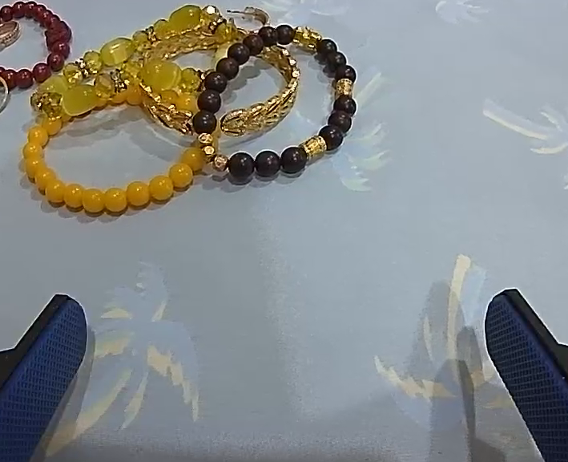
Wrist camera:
| larger camera distance point 553,253 or point 462,125 | Point 462,125 |
| the jewelry at 147,93 compared to point 371,329, nearer | Point 371,329 |
| measured depth of point 426,267 | 5.4 inches |
| point 171,285 depth estimate | 5.3 inches |
